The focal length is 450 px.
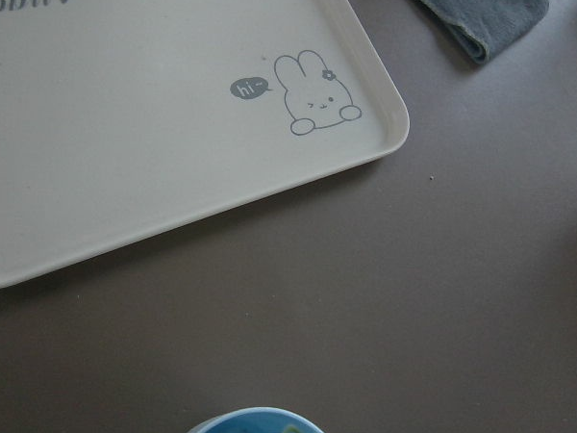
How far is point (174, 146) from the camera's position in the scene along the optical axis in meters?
0.276

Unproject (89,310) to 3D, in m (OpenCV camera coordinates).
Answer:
(-0.104, 0.049, 0.232)

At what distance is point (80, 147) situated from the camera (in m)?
0.258

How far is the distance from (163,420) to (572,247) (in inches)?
12.68

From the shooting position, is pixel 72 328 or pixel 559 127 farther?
pixel 559 127

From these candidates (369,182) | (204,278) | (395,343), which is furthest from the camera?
(369,182)

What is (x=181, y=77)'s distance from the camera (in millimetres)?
293

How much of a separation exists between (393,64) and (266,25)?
4.14 inches

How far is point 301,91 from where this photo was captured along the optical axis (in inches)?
12.55

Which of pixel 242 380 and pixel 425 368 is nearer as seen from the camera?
pixel 242 380

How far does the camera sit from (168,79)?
0.290 meters

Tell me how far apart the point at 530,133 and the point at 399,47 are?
133mm

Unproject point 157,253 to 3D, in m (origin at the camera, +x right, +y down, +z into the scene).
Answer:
(-0.074, 0.021, 0.252)

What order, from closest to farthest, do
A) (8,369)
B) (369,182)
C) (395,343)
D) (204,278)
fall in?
(8,369), (204,278), (395,343), (369,182)

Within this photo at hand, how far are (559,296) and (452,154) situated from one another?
0.131 m

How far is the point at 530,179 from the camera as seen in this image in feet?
1.184

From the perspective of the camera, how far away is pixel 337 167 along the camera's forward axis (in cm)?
30.1

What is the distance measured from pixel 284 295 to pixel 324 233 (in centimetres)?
5.0

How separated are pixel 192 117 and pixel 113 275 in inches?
4.34

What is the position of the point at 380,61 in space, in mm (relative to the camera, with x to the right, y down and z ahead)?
(68, -115, 333)

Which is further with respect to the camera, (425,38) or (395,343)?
(425,38)

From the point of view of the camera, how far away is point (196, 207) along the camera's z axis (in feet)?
0.876

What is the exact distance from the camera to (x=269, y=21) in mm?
331
